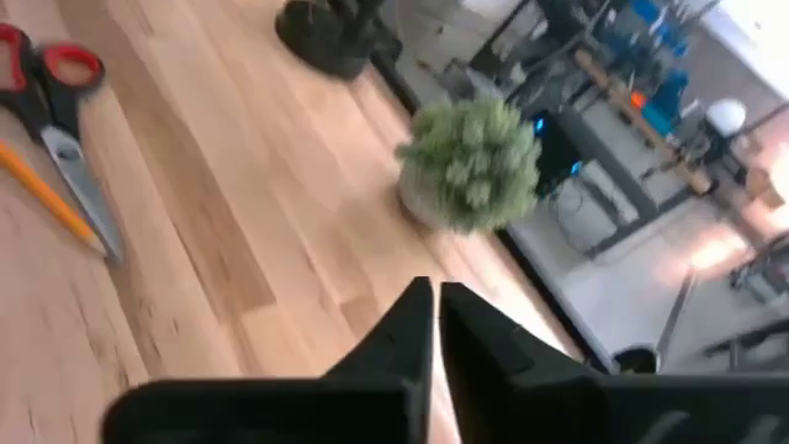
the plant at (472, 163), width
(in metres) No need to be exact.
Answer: Approximately 0.13 m.
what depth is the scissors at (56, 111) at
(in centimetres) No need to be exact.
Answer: Looks like 26 cm.
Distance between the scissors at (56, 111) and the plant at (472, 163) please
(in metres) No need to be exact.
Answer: That's roughly 0.30 m.
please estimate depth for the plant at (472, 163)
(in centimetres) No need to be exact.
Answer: Depth: 35 cm.
